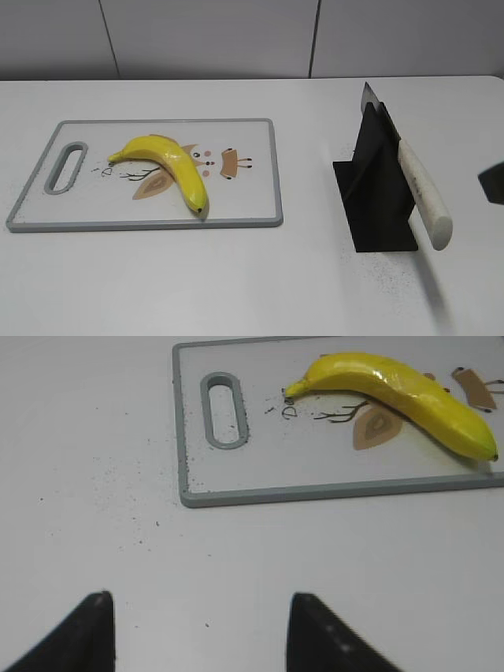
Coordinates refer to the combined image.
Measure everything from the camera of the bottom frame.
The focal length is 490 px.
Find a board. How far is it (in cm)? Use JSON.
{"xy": [269, 488], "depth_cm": 41.8}
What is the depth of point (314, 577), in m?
0.37
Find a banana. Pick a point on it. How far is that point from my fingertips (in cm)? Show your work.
Where the fingertips would meet: pixel (200, 632), depth ≈ 12.0 cm
Banana: pixel (400, 394), depth ≈ 43.8 cm
Forward = object depth - fingertip depth = 43.8 - 12.0 = 31.8 cm
Right of the fingertips ≈ 18.2 cm
Down from the fingertips ≈ -12.5 cm
Straight-line distance = sqrt(forward^2 + right^2 + down^2) = sqrt(31.8^2 + 18.2^2 + (-12.5)^2) = 38.7 cm
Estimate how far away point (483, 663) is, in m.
0.32
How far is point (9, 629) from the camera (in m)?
0.36
